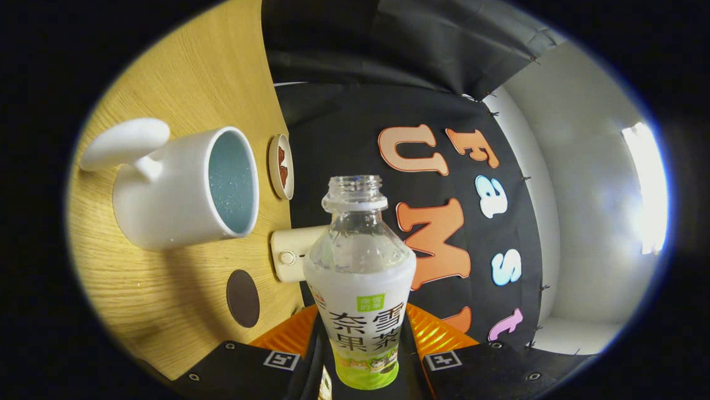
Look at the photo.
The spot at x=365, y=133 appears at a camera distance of 875 mm.
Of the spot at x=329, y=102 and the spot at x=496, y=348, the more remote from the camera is the spot at x=329, y=102.
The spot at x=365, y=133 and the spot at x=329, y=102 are 283 mm apart.
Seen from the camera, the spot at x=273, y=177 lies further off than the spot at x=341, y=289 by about 370 mm.
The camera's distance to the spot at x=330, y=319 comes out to 91 mm.
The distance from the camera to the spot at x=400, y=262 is 86 mm.
